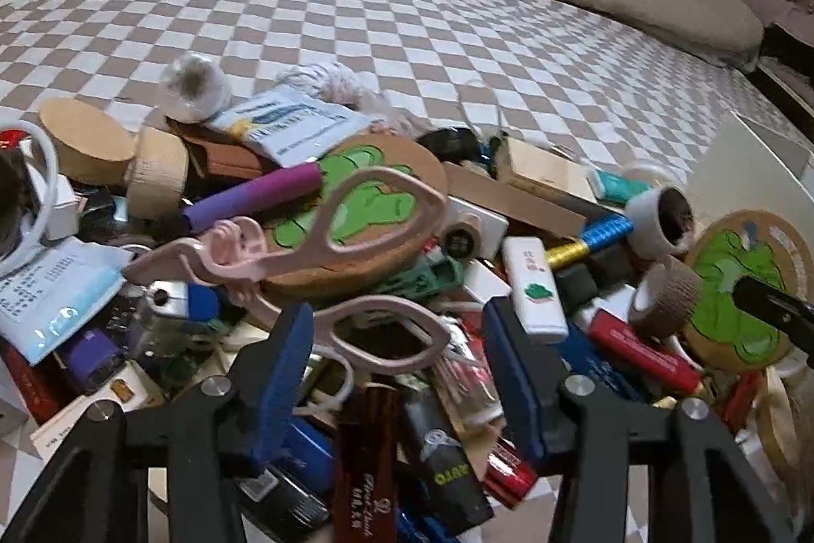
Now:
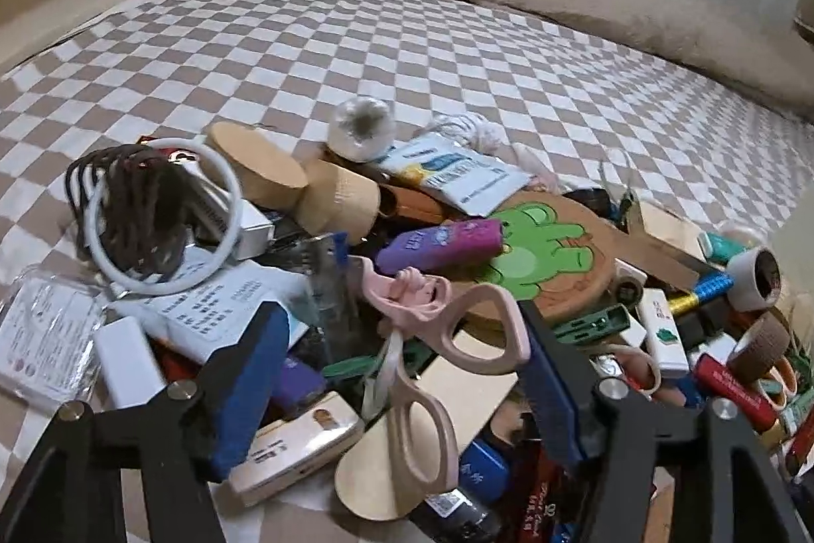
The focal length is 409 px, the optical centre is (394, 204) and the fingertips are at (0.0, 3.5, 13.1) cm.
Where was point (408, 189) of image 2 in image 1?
[233, 145]
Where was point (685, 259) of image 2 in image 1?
[567, 201]
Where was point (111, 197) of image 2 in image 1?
out of view
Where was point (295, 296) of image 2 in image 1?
[105, 269]
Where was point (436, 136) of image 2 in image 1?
[284, 88]
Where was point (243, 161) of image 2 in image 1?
[62, 138]
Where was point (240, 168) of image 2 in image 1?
[60, 145]
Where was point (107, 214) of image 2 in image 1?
out of view
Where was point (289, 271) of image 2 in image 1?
[106, 245]
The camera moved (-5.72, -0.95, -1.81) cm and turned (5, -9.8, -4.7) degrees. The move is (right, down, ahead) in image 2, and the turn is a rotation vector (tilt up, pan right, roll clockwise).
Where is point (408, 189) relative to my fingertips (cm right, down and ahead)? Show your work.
In image 1: (233, 145)
Lens distortion: too large to triangulate
Depth by eye ≈ 24.4 cm
Right of the camera = (x - centre x) × depth / focal length = (408 - 394) × 24.4 / 409 = 0.8 cm
Down from the camera = (y - centre y) × depth / focal length = (189 - 204) × 24.4 / 409 = -0.9 cm
Offset = (right, down, depth) - fingertips = (0.8, -0.9, 24.4) - (0.0, 3.5, 13.1) = (0.8, -4.4, 11.3) cm
If I closed now, would that point be between the fingertips? no
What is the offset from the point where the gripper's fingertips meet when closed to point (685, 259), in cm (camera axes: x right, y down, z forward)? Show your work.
In image 1: (567, 201)
Lens distortion: too large to triangulate
Depth by eye ≈ 22.6 cm
Right of the camera ≈ 20.0 cm
Down from the camera ≈ 3.8 cm
Offset = (right, down, depth) - fingertips = (20.0, 3.8, 22.6) - (0.0, 3.5, 13.1) = (20.0, 0.3, 9.5) cm
If I closed now, would that point be between the fingertips? no
